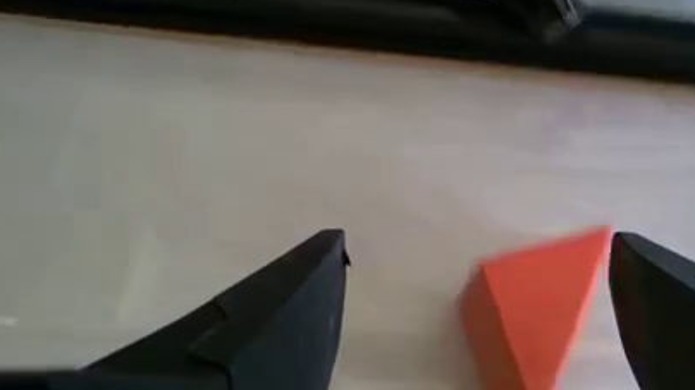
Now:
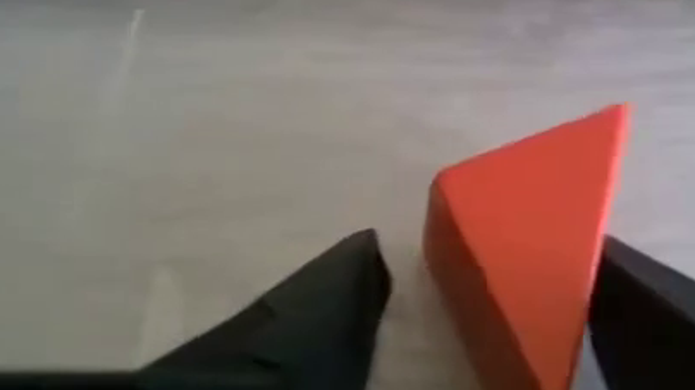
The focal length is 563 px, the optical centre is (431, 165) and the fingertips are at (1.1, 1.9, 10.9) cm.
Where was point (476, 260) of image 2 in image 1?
[503, 326]
